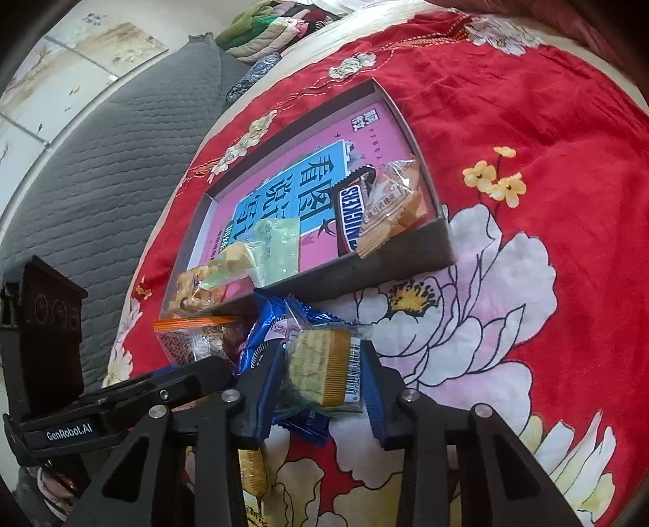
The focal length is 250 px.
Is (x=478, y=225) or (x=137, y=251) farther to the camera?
(x=137, y=251)

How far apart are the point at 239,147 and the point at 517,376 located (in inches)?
21.38

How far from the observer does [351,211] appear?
145 millimetres

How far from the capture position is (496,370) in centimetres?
8.2

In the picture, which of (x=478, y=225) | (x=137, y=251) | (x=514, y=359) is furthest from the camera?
(x=137, y=251)

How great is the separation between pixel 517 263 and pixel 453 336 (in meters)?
0.047

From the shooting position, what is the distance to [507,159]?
0.115 m

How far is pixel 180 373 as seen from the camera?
106 millimetres

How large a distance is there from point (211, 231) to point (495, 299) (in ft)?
1.135

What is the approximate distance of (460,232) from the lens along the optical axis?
121 mm

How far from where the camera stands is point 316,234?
0.616 feet

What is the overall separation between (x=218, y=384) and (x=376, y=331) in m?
0.090

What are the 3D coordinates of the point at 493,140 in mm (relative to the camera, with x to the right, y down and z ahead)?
(123, -103, 125)

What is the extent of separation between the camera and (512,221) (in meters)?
0.100

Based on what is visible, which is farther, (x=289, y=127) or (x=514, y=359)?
(x=289, y=127)

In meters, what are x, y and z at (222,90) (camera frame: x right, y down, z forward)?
(-0.551, -1.080, 0.997)

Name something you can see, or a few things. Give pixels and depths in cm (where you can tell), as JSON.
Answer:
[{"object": "red floral blanket", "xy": [548, 284]}, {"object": "wrapped cake", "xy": [321, 371], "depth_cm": 10.5}]

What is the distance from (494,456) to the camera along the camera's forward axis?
1.75 inches
